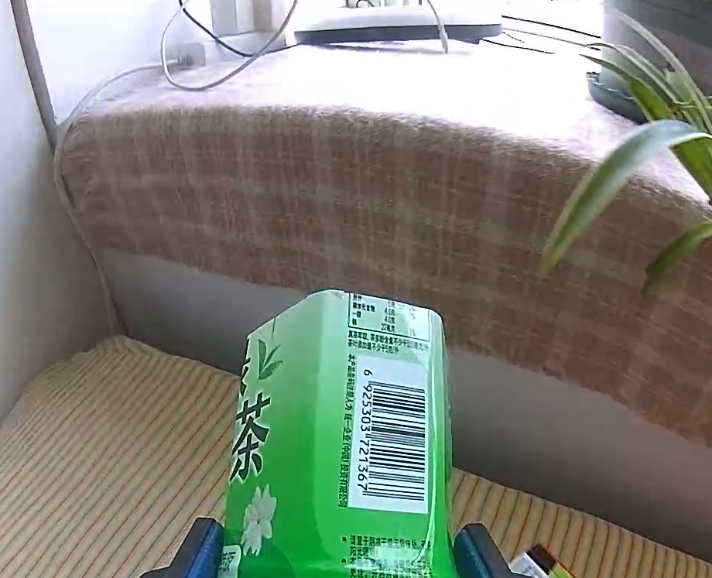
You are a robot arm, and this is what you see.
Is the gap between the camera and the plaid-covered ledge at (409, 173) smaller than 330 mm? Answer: Yes
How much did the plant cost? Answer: I can't tell the plant's price from a photo.
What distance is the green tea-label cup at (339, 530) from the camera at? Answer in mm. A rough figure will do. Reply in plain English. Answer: From the viewpoint of this photo, the green tea-label cup at (339, 530) is 80 mm away.
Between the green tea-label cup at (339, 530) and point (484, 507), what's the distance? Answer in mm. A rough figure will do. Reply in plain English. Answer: Measured point to point, the green tea-label cup at (339, 530) and point (484, 507) are 208 mm apart.
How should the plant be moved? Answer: Lift it by the pot, not the leaves.
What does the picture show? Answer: A green-labelled container with a barcode is in front of a cloth-covered ledge that has a plant and cables on it, above a striped surface.
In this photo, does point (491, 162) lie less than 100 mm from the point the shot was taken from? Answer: No
